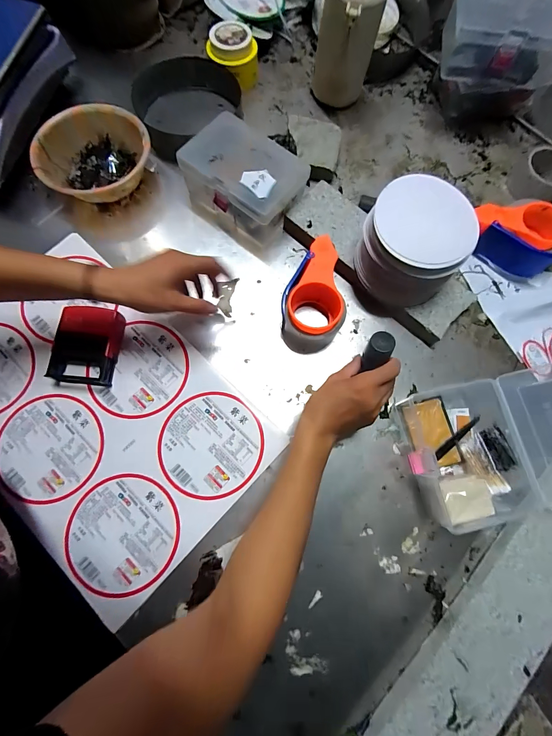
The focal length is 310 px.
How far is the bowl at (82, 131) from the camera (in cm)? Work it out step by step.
Edge pixels: (29, 151), (150, 151)
Real size: about 20.7 cm
Apparent size = 150 - 29 = 121 px
Depth = focal length * real size / apparent size = 310 * 20.7 / 121 = 53.0 cm
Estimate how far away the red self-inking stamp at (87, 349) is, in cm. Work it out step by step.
Edge pixels: (97, 306), (78, 384)
Real size: about 11.8 cm
Apparent size = sqrt((97 - 78)^2 + (384 - 306)^2) = 80 px
Depth = focal length * real size / apparent size = 310 * 11.8 / 80 = 45.7 cm
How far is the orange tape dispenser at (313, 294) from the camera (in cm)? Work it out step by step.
Edge pixels: (317, 237), (317, 352)
Real size: about 17.9 cm
Apparent size = 352 - 237 = 115 px
Depth = focal length * real size / apparent size = 310 * 17.9 / 115 = 48.3 cm
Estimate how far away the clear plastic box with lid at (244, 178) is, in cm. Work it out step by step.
Edge pixels: (177, 151), (282, 226)
Real size: about 21.6 cm
Apparent size = sqrt((282 - 177)^2 + (226 - 151)^2) = 129 px
Depth = focal length * real size / apparent size = 310 * 21.6 / 129 = 51.9 cm
